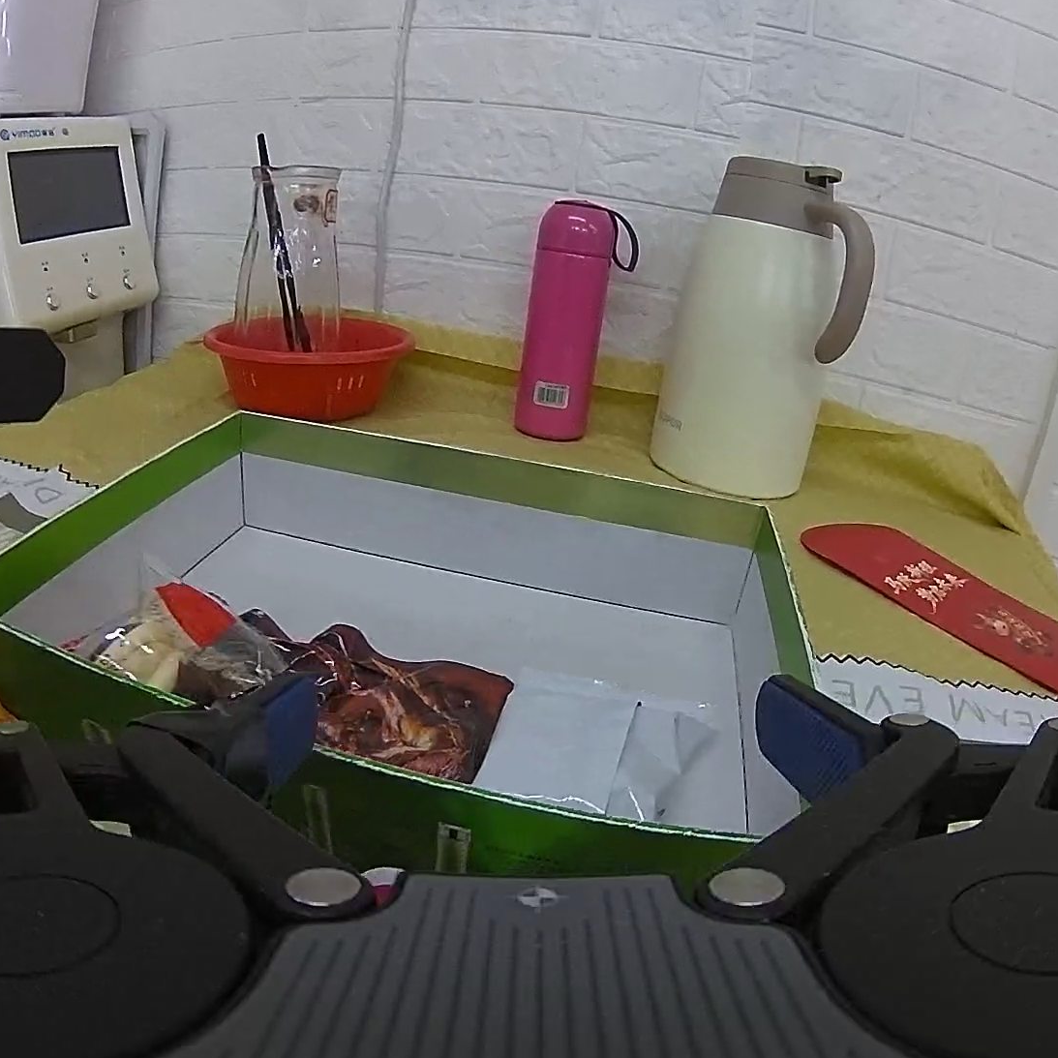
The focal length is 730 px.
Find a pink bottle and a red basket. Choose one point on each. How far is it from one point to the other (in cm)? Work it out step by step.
Pink bottle: pixel (565, 317), depth: about 57.3 cm
Red basket: pixel (309, 364), depth: about 52.1 cm
Gap in the image plane: about 20.0 cm
Depth gap = 57.3 - 52.1 = 5.2 cm
Total distance = sqrt(gap in the image plane^2 + depth gap^2) = sqrt(20.0^2 + 5.2^2) = 20.7 cm
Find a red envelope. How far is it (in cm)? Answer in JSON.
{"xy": [954, 602], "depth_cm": 40.8}
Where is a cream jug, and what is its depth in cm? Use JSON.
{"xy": [760, 355], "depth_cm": 50.5}
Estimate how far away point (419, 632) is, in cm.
32.0
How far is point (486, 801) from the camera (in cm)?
15.1
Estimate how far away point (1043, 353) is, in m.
0.55
